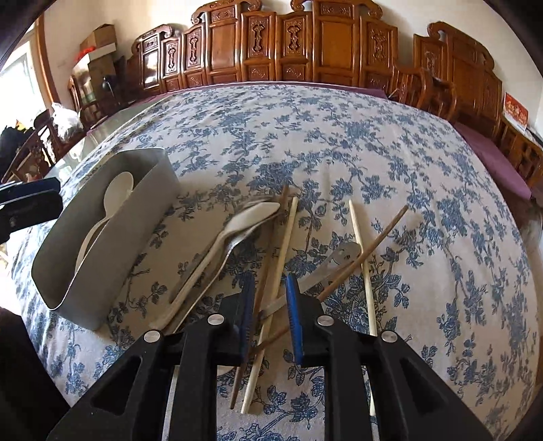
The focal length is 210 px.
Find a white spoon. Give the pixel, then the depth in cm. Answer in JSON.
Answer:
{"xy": [251, 215], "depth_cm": 17.3}

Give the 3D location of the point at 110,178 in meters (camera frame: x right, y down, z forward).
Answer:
(-0.226, -0.071, 0.227)

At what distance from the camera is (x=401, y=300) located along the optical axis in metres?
0.138

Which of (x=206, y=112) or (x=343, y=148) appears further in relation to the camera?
(x=206, y=112)

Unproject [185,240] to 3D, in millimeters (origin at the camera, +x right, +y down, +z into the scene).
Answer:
(-82, 11, 190)

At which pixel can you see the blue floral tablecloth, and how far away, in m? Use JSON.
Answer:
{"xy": [339, 136], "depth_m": 0.295}

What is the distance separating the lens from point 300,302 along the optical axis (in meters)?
0.095

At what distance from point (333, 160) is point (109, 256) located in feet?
0.901

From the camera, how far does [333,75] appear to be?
90.8 centimetres

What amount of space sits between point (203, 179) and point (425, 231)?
0.265 metres

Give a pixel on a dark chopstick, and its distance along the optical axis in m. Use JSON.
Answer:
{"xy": [373, 244], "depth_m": 0.167}

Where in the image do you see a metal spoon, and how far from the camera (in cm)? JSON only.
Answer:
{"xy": [238, 241], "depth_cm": 16.6}

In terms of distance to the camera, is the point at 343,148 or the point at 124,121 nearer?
the point at 343,148

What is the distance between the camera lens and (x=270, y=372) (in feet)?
0.383

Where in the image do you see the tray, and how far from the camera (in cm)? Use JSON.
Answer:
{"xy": [112, 237], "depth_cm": 14.4}

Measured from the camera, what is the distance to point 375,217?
0.192 m

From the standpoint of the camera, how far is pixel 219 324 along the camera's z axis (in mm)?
75

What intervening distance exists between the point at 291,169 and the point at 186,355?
0.226 metres

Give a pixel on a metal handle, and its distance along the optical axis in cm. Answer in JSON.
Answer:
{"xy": [343, 254], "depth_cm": 16.7}

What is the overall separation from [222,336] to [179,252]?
0.130 meters

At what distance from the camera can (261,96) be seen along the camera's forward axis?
45.5 centimetres

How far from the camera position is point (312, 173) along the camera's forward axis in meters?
0.238

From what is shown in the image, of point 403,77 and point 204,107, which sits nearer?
point 204,107
